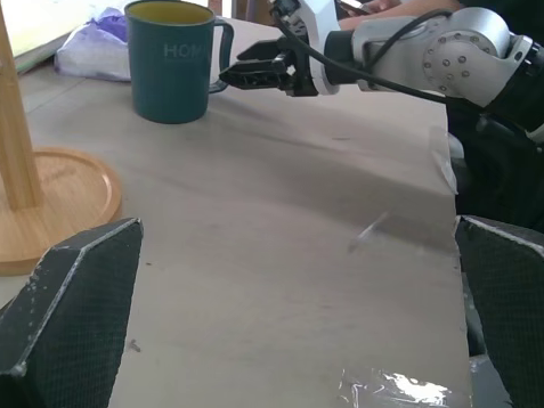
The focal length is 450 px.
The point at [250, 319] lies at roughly 0.257m from the camera.
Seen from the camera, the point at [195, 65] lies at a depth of 0.396m.
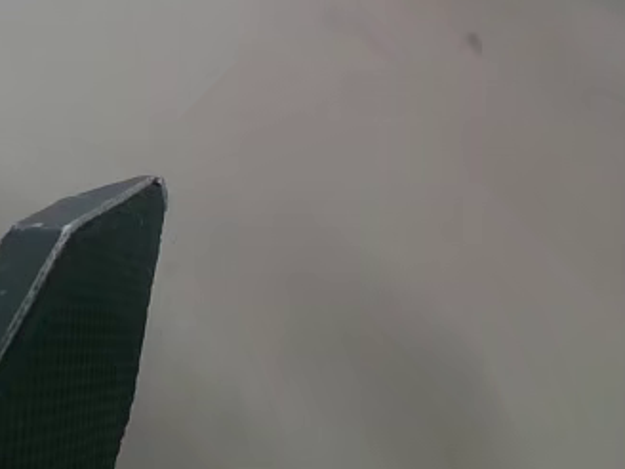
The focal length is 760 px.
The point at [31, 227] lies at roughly 0.076m from the camera.
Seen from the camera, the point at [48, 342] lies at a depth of 0.069m.
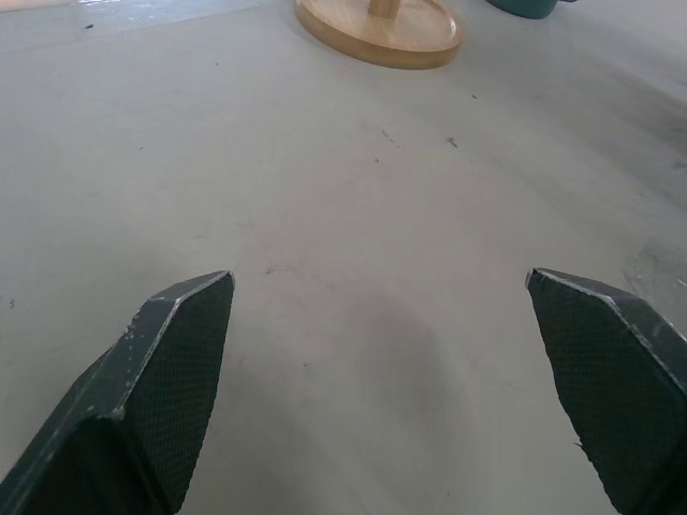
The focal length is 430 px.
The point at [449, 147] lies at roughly 0.223m from the camera.
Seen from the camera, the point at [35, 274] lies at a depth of 0.128m.
